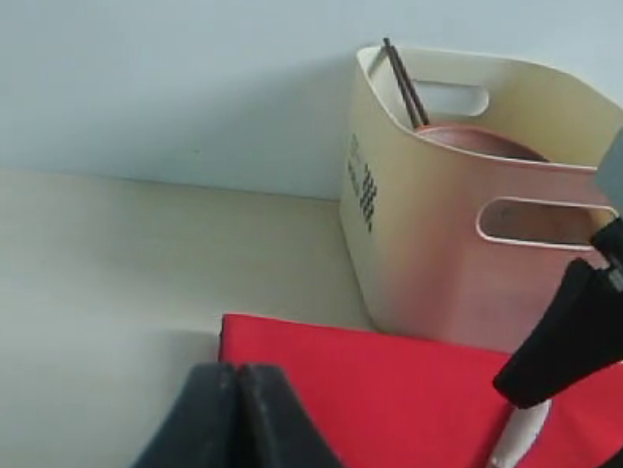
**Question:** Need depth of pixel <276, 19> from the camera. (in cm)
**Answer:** 59.8 centimetres from the camera.

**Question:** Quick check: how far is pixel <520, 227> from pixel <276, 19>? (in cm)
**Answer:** Roughly 25.0 centimetres in a straight line.

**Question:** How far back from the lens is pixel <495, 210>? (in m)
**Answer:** About 0.471 metres from the camera.

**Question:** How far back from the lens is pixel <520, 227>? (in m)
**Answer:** 0.479 metres.

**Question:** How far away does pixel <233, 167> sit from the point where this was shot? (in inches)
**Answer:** Approximately 26.1 inches.

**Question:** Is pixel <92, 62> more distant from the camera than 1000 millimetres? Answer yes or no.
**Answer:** No.

